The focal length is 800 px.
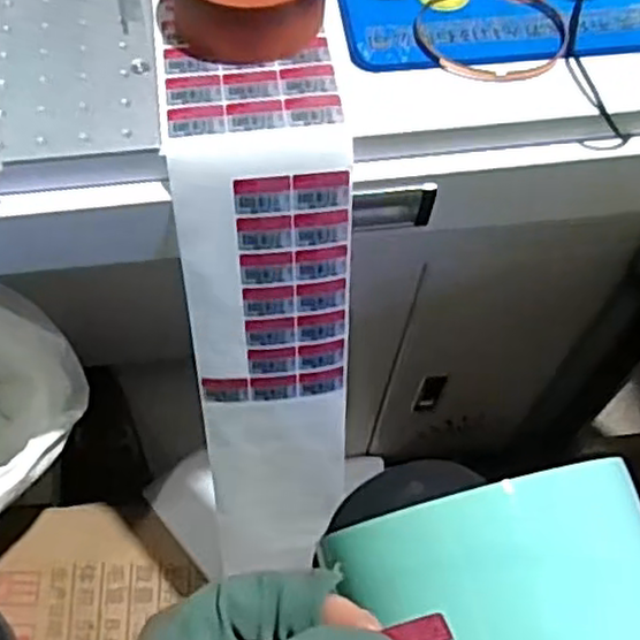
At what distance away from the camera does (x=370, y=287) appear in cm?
66.8

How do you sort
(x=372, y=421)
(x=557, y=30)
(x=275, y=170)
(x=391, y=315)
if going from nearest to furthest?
(x=275, y=170) → (x=557, y=30) → (x=391, y=315) → (x=372, y=421)

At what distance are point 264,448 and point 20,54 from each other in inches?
13.20

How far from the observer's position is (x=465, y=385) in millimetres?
823

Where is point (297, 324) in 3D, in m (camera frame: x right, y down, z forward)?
(-0.016, 0.003, 0.544)

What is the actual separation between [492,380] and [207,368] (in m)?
0.361

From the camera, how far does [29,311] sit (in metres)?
0.734

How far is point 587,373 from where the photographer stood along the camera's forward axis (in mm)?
769

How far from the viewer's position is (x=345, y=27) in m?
0.515

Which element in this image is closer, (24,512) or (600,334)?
(600,334)

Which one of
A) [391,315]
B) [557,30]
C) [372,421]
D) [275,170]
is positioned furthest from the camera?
[372,421]

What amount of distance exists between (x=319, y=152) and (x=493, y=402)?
18.28 inches

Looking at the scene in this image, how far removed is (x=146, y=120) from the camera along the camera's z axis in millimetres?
465

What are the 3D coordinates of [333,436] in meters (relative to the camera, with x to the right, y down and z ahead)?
(0.009, 0.091, 0.629)

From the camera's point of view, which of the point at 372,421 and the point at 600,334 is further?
the point at 372,421

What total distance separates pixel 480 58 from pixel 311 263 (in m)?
0.168

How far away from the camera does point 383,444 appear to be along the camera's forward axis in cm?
90.8

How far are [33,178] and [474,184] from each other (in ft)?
0.899

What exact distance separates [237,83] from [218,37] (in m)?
0.032

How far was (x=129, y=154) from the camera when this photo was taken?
45.6 cm

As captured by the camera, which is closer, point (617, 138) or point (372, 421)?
point (617, 138)

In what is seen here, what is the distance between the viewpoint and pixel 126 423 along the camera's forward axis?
1.085m

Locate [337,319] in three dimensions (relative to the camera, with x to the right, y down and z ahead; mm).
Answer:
(11, -1, 549)
